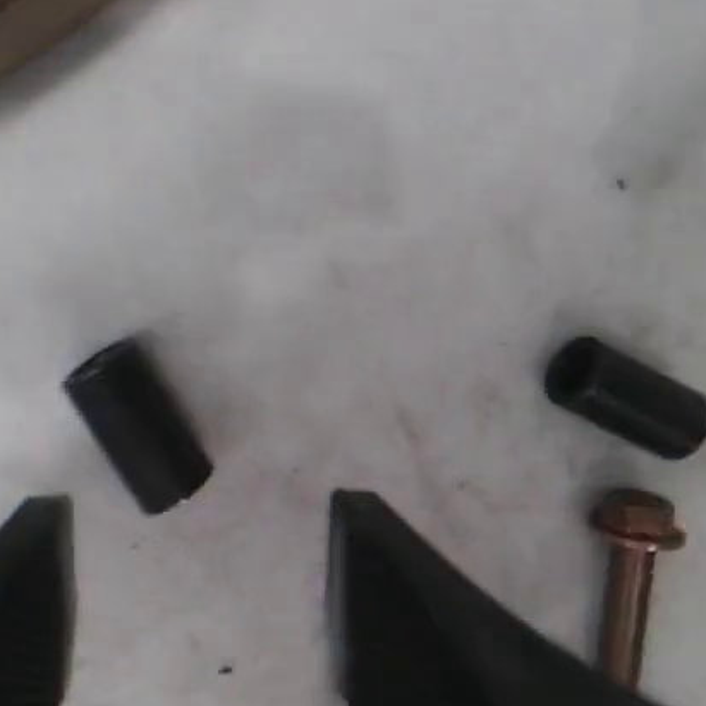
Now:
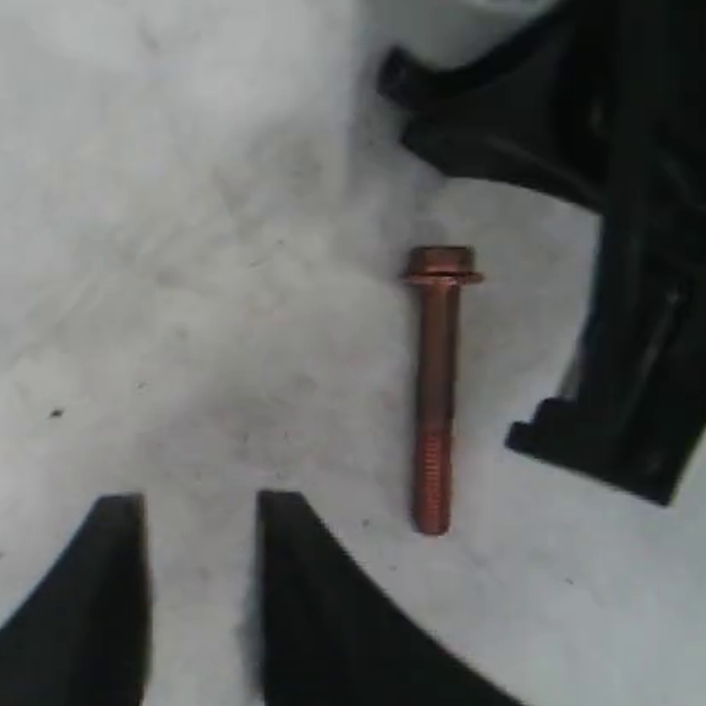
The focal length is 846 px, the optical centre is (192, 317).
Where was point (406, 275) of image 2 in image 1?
[597, 520]
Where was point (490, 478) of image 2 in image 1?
out of view
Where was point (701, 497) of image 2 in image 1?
out of view
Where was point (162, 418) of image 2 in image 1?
hidden
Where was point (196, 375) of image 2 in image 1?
hidden
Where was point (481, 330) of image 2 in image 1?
[668, 573]
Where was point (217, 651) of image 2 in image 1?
out of view
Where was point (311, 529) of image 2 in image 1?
on the gripper
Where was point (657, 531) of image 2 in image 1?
out of view
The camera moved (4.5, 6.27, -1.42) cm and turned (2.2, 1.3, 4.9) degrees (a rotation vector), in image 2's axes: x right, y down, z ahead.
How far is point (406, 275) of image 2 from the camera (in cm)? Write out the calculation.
In image 1: (597, 520)
Lens distortion: small
Without the rotation = (597, 520) rotated by (-2.2, -1.3, -4.9) degrees = (594, 518)
Shift in y = 518 - 275 = 243 px
Pixels from centre = 518 - 317 = 201 px
Depth = (focal length * move down - pixels from centre * move ahead) / shift = (846 * 6.27 - 201 * (-1.42)) / 243 = (5304.42 - (-285.42)) / 243 = 5589.84 / 243 = 23.0 cm
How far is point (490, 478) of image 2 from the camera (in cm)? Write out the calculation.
In image 1: out of view, so can't triangulate
Depth: about 24.3 cm
